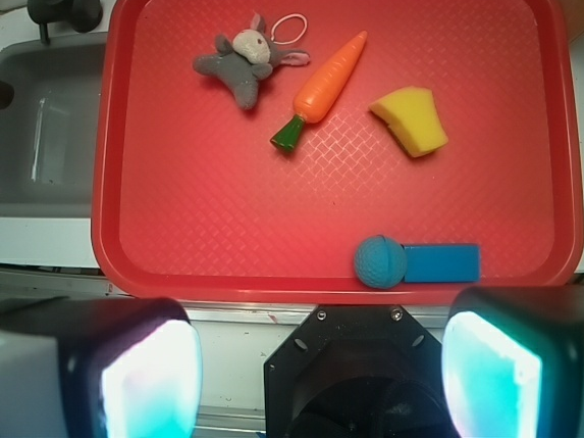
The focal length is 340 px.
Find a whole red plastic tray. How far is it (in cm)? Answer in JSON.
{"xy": [123, 203], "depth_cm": 26.2}
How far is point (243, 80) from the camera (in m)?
0.25
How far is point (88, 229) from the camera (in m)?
0.27
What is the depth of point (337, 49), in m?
0.27
